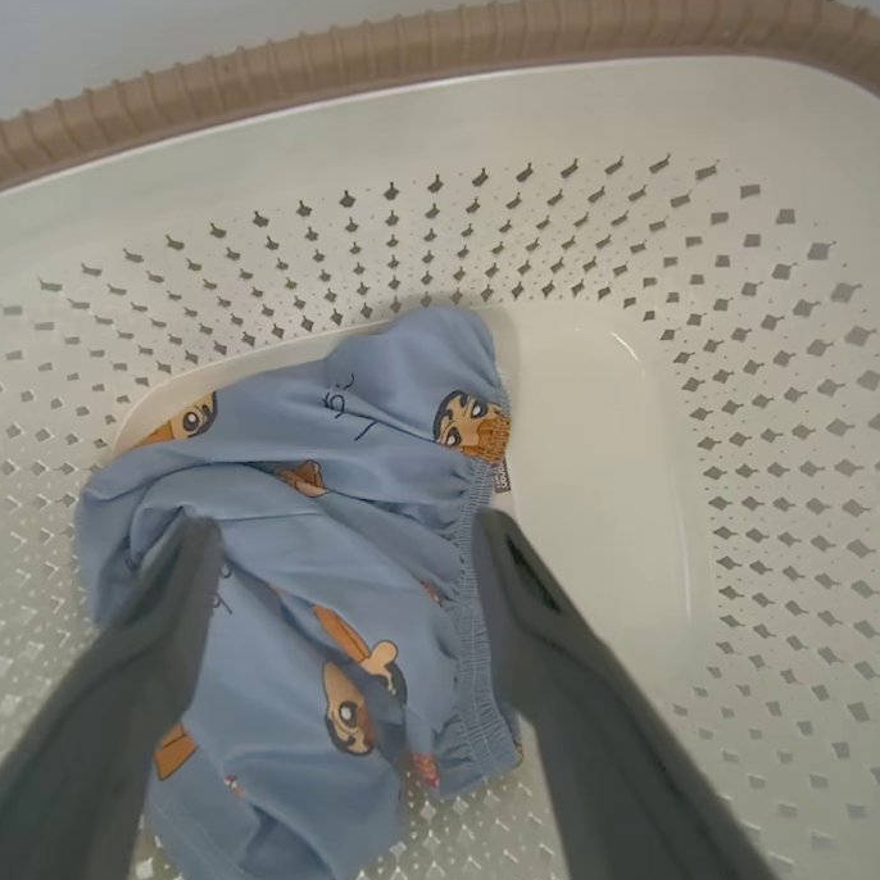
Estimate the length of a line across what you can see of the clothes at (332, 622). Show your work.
Real size ~ 16.8 cm
Opposite edges: (261, 375), (396, 841)
Apparent size = sqrt((396 - 261)**2 + (841 - 375)**2) = 485 px
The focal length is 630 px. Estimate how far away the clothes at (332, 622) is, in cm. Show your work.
Distance = focal length * real size / apparent size = 630 * 16.8 / 485 = 21.8 cm
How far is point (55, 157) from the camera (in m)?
0.125
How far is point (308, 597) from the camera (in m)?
0.203
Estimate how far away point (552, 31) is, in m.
0.118
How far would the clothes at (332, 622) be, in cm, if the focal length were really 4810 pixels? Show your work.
Distance = focal length * real size / apparent size = 4810 * 16.8 / 485 = 166.6 cm
